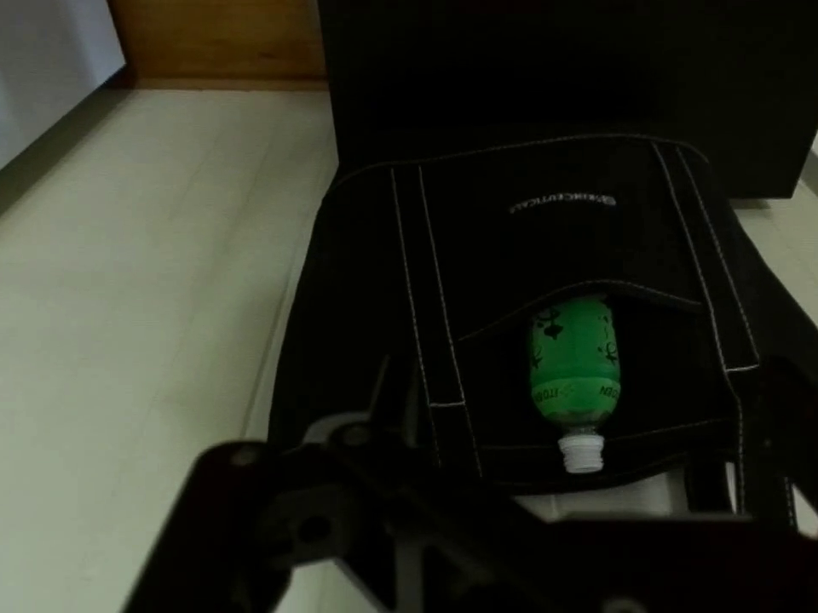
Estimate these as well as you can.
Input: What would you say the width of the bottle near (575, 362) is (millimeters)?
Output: About 61 mm, judging by the image.
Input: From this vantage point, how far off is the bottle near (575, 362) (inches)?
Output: 16.8 in.
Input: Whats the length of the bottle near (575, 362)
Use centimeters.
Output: Looks like 12.3 cm.
